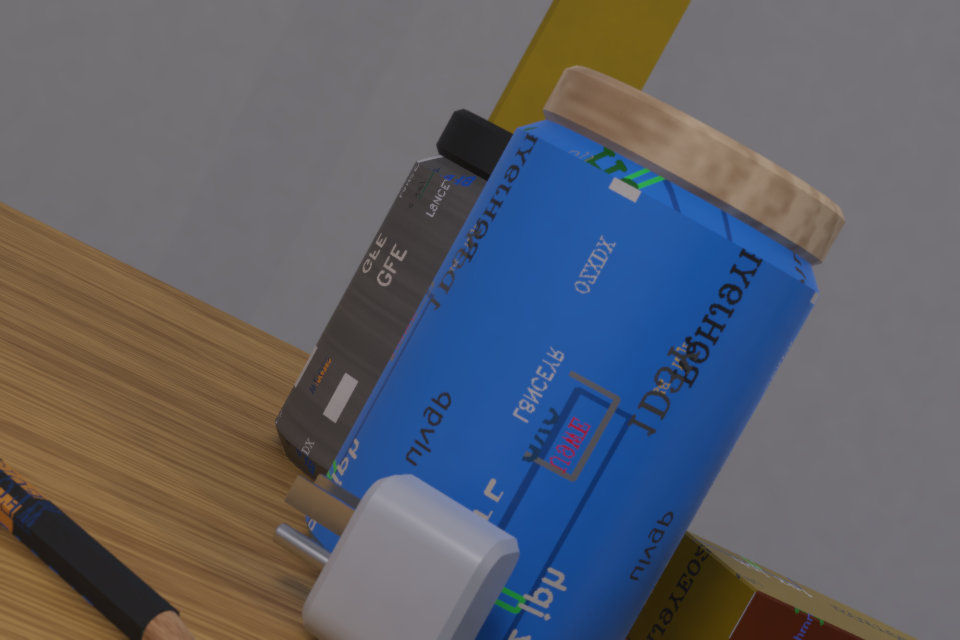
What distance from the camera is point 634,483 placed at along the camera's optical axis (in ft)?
1.330

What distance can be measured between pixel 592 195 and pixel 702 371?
0.153 feet

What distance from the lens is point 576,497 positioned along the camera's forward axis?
1.318 ft

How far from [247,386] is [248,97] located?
3.452m

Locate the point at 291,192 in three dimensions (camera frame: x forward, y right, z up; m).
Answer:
(4.101, -0.430, 0.291)

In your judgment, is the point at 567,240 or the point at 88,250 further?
the point at 88,250

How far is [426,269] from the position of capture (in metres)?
0.501

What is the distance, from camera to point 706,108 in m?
4.528

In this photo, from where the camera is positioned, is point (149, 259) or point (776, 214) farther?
point (149, 259)

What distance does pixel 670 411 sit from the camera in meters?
0.403

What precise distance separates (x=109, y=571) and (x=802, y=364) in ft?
15.468

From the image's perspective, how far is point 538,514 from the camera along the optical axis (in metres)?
0.401

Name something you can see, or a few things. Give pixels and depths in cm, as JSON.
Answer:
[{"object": "jar", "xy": [595, 348], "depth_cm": 39.8}]

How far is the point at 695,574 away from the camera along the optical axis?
0.517 m

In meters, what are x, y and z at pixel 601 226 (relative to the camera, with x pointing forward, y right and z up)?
(0.398, 0.027, 0.021)

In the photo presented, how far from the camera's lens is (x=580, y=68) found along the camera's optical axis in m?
0.423

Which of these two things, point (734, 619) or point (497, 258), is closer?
point (497, 258)

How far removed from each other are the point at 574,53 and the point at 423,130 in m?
1.466
